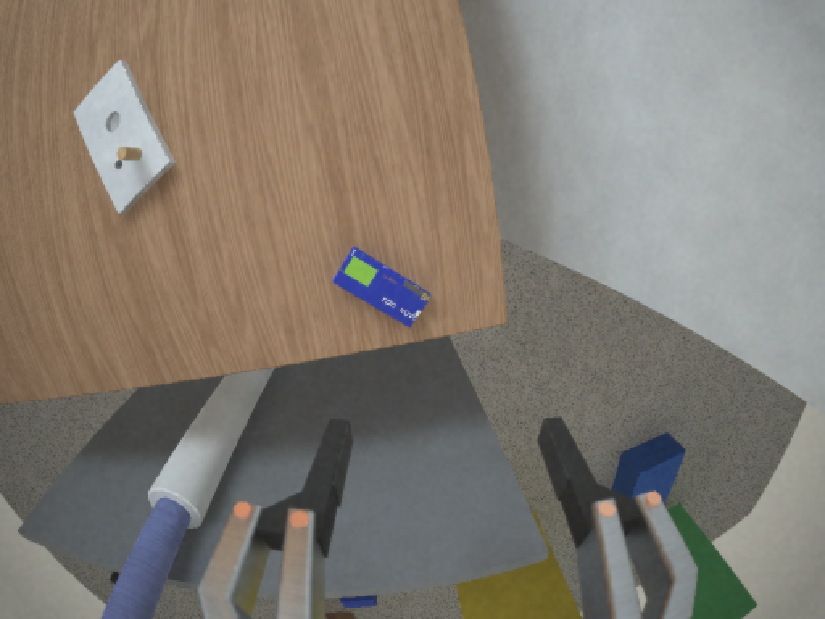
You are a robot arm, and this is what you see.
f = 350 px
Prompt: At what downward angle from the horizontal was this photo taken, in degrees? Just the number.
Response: 70

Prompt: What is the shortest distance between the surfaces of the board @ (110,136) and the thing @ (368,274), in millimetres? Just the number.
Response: 189

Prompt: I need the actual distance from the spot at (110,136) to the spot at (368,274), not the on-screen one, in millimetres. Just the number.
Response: 298

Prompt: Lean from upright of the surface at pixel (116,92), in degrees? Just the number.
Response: 90

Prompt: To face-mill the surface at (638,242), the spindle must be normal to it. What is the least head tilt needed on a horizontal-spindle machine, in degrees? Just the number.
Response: 0

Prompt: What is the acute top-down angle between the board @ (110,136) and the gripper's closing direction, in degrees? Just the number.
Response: 60

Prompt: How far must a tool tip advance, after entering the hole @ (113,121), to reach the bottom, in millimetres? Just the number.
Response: 7

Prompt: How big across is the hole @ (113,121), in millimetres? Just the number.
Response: 21

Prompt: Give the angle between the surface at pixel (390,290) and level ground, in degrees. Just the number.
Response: 0

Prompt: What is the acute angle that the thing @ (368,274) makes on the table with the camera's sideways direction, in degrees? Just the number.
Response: 34

